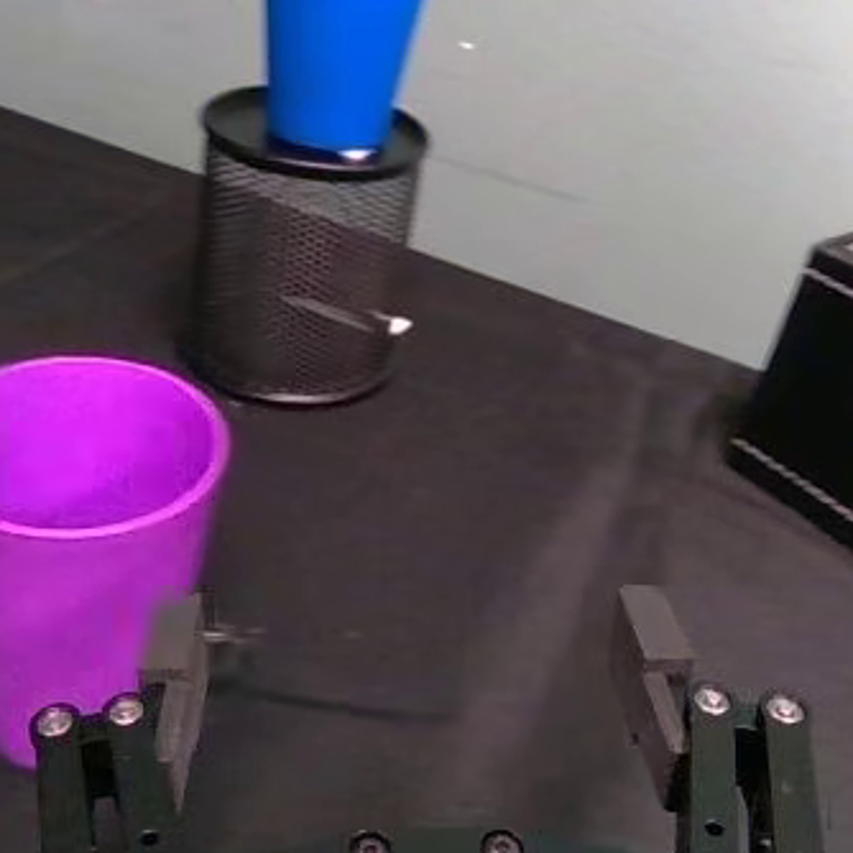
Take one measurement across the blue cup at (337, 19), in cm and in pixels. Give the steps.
Physical size ≈ 4.8 cm
Edge pixels: (267, 9), (411, 30)
Size in the image = √((411 − 267)² + (30 − 9)²) = 146 px
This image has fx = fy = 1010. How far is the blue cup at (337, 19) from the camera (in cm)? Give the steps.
Depth = focal length × physical size / size in the image = 1010 × 4.8 / 146 = 33.2 cm
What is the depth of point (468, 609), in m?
0.299
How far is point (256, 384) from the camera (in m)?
0.378
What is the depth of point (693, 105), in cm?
68.1
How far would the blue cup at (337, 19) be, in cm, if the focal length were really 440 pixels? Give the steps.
Depth = focal length × physical size / size in the image = 440 × 4.8 / 146 = 14.5 cm
